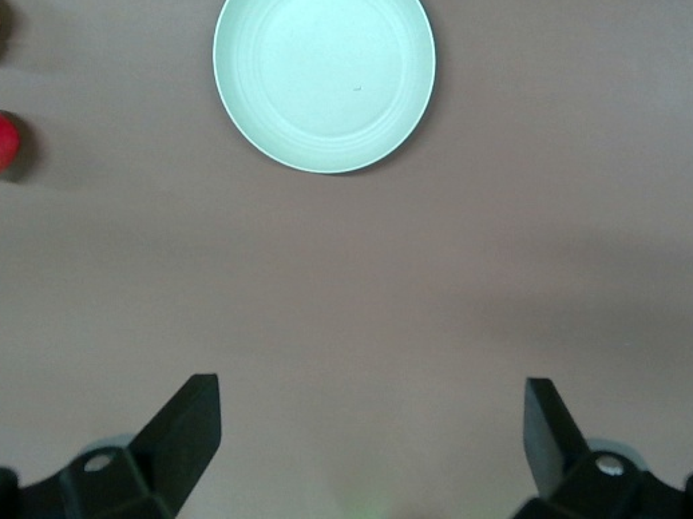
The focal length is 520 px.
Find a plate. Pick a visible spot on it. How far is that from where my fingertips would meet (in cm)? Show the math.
Where the fingertips would meet: at (377, 388), depth: about 16.4 cm
Plate: at (323, 54), depth: about 54.4 cm
Forward = object depth - fingertip depth = 54.4 - 16.4 = 38.0 cm
Right of the fingertips: about -8.2 cm
Down from the fingertips: about -21.3 cm
Straight-line distance = sqrt(forward^2 + right^2 + down^2) = sqrt(38.0^2 + (-8.2)^2 + (-21.3)^2) = 44.3 cm
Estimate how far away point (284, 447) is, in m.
0.646
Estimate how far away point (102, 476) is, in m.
0.101
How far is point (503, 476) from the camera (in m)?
0.641
